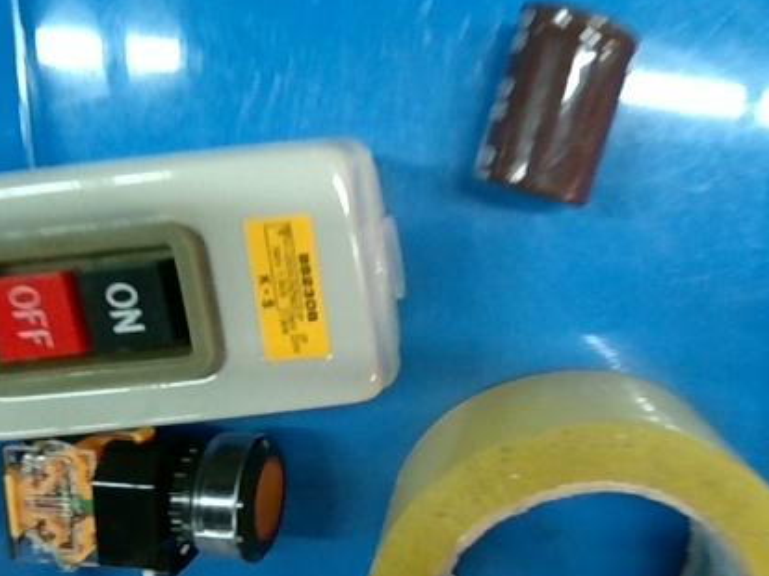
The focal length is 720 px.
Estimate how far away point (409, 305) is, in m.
0.205
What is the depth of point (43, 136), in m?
0.191
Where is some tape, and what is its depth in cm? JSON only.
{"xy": [593, 441], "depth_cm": 16.5}
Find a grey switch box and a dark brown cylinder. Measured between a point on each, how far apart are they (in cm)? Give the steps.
Grey switch box: pixel (156, 305), depth ~ 14.9 cm
Dark brown cylinder: pixel (558, 77), depth ~ 16.7 cm
Offset across the image ~ 10.1 cm
Depth offset = 16.7 - 14.9 = 1.8 cm
Distance = sqrt(offset across the image**2 + depth offset**2) = sqrt(10.1**2 + 1.8**2) = 10.3 cm
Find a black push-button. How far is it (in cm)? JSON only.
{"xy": [184, 495], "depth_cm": 18.8}
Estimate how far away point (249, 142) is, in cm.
19.3
